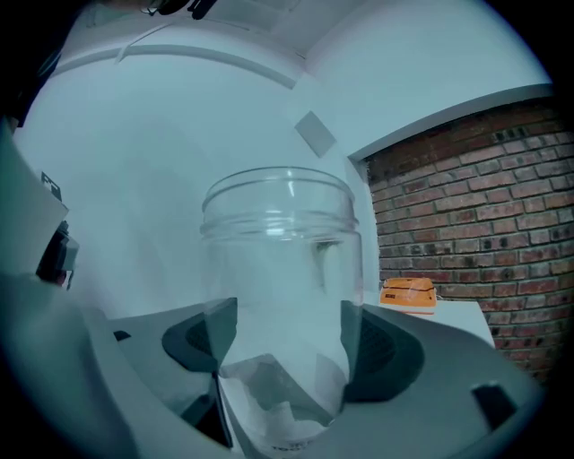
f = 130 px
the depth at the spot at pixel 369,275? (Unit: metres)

0.571m from the camera.

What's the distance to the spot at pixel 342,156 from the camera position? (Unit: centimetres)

59.4cm.

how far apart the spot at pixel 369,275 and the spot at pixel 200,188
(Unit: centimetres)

Close to 78.6cm.

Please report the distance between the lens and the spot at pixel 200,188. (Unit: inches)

That's 15.4in.

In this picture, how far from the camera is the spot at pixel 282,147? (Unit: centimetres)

Approximately 59.1cm.

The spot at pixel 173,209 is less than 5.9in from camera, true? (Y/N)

N.

